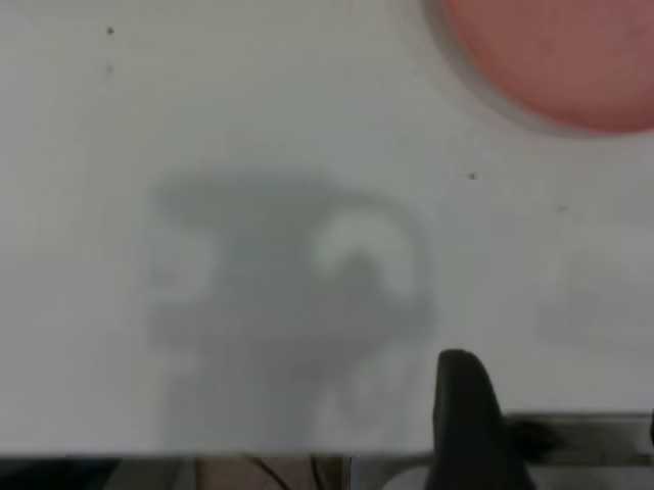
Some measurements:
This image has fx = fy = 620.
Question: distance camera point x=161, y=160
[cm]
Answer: 34

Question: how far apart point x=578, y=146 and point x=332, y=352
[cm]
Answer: 19

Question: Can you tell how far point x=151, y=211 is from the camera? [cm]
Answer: 34

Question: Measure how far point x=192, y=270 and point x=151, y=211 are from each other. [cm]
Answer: 4

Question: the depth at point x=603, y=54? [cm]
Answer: 36

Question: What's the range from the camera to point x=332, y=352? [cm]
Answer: 36

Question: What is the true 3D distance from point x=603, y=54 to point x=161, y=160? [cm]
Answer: 26

